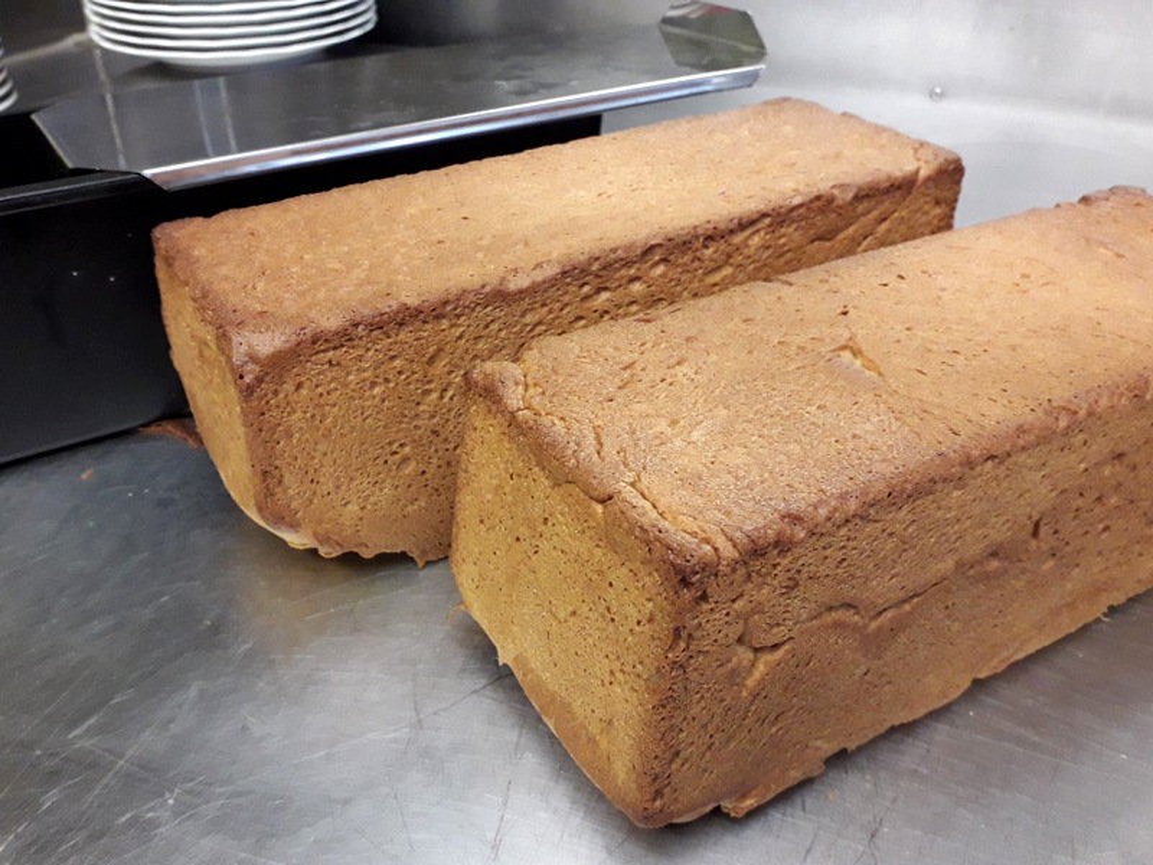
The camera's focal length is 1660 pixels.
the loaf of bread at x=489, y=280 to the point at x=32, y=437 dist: 0.244 meters.
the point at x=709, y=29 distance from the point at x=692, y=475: 0.431 meters.
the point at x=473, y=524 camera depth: 0.651 meters.
